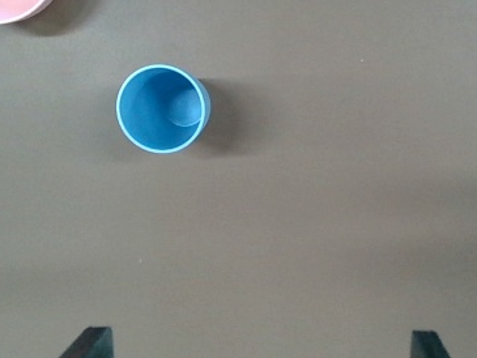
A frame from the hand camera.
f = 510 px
Prompt: How far is it, along the gripper's heading, from the fingertips to the cup at (164,105)?
Response: 39.5cm

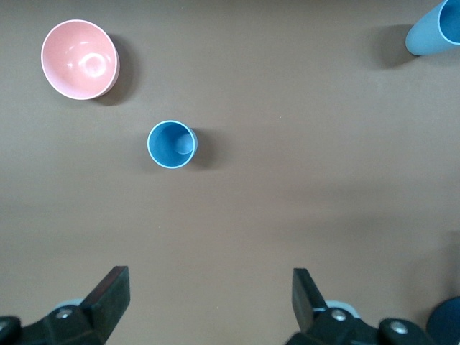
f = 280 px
Prompt: How far is it, along the gripper's heading, from the fingertips to the cup at (171,140)?
Response: 39.9cm

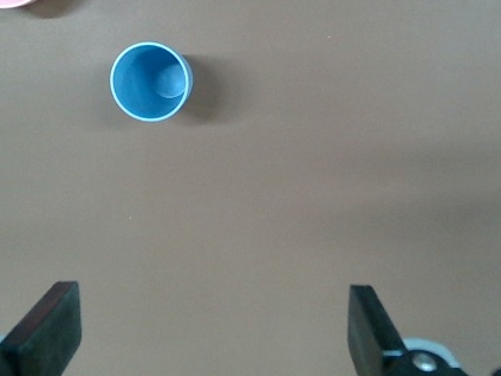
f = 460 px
Prompt: How far is it, along the gripper's heading, from the fingertips to the cup at (149,77)?
Response: 39.9cm

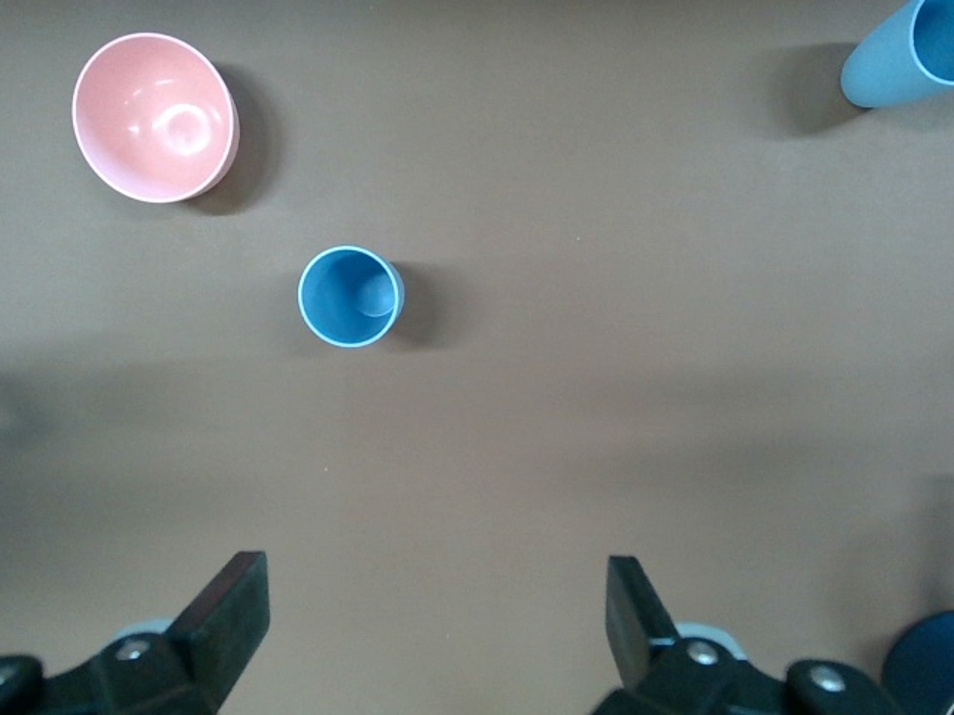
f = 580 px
Prompt: How far is it, along the gripper's heading, from the fingertips to the cup at (349,289)?
Response: 39.3cm

